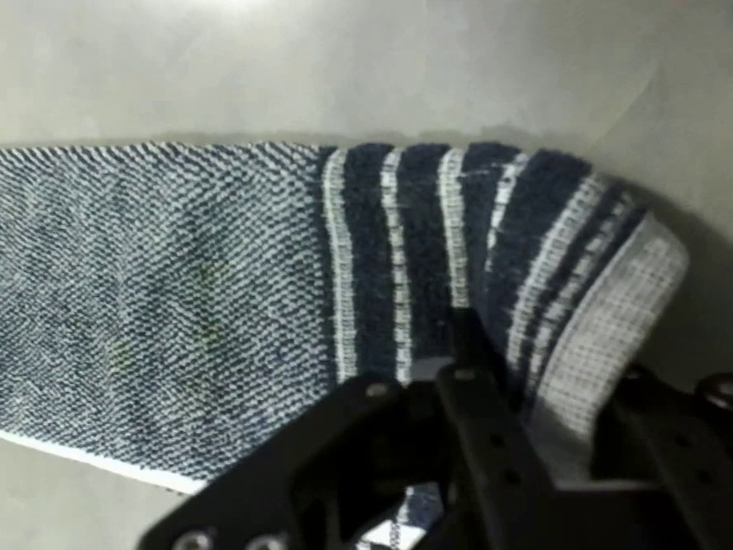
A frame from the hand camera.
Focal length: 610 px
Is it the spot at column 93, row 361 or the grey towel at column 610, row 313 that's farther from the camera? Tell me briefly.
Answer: Looks like the spot at column 93, row 361.
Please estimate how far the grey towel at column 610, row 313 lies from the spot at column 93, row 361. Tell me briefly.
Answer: Looks like 9 inches.
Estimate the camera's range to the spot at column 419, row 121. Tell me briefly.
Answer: Estimated at 7 inches.
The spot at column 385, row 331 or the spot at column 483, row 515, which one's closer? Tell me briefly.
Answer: Going with the spot at column 483, row 515.
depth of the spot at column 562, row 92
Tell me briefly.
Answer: About 6 inches.
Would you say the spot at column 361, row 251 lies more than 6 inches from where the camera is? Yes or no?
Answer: Yes
